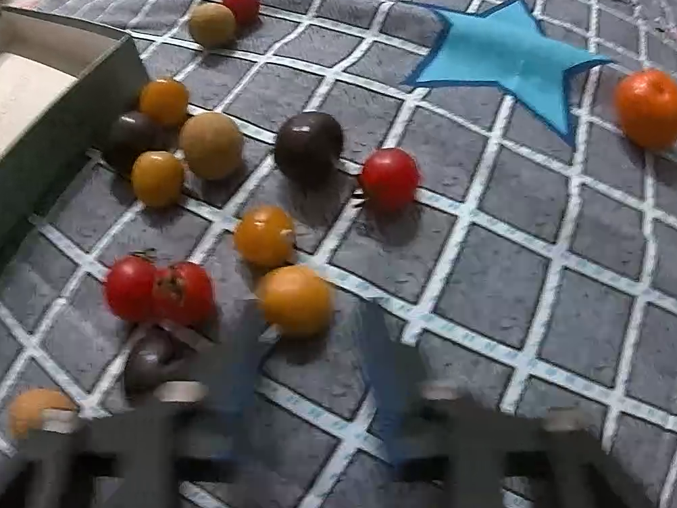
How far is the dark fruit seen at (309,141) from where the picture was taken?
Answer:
It's roughly 14.6 centimeters from the lens.
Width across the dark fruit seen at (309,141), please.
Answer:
2.4 centimeters
